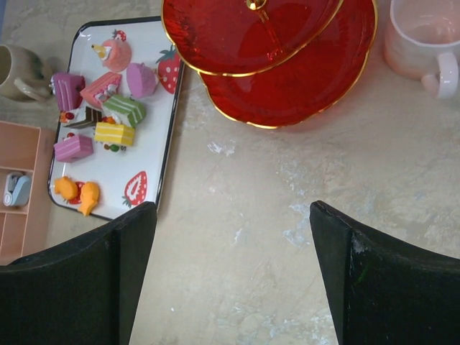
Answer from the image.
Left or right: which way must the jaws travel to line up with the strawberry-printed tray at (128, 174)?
left

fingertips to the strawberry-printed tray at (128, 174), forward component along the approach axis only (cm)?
22.6

